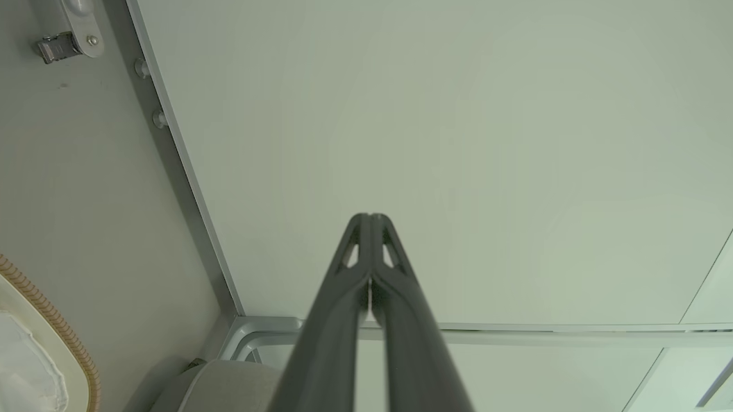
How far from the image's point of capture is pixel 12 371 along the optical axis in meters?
0.354

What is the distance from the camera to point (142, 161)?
66.0 centimetres

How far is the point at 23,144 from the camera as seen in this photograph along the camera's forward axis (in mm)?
436

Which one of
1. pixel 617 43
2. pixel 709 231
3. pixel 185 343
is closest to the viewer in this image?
pixel 617 43

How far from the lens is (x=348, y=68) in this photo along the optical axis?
0.566 metres

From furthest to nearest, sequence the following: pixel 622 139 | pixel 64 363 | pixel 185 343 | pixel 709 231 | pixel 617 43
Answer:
pixel 185 343 > pixel 709 231 > pixel 622 139 > pixel 617 43 > pixel 64 363

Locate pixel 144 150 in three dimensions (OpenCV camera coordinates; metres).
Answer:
(-0.446, -0.112, 0.667)

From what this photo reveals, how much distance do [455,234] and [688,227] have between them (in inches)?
17.46

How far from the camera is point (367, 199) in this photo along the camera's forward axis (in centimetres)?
69.8

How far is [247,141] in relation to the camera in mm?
651

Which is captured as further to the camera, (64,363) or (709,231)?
(709,231)

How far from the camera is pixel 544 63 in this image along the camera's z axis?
52.4cm

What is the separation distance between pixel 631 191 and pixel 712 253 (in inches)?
10.31

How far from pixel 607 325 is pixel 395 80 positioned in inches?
30.67

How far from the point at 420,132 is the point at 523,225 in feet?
0.940

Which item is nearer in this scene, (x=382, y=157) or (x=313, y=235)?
(x=382, y=157)

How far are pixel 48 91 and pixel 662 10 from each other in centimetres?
90.0

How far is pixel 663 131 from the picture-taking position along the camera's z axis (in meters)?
0.555

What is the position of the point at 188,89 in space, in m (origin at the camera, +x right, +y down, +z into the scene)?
(-0.324, -0.214, 0.605)

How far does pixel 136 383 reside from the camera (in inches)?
25.04

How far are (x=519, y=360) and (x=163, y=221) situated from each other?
3.076 feet

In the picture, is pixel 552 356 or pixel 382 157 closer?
pixel 382 157

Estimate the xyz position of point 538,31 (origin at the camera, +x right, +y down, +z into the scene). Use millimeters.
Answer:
(260, -263, 503)
